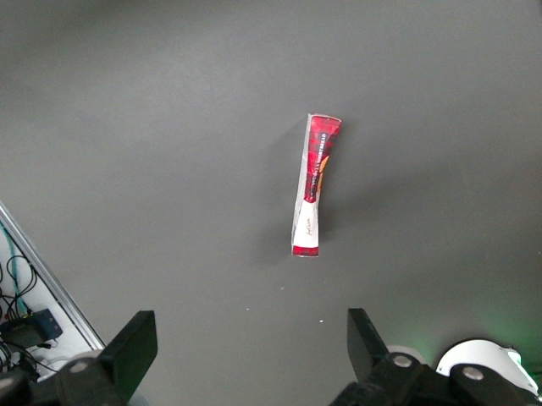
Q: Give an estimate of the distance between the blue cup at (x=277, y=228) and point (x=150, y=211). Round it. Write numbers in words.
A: No blue cup in view.
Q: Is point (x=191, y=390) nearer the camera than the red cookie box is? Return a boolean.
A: False
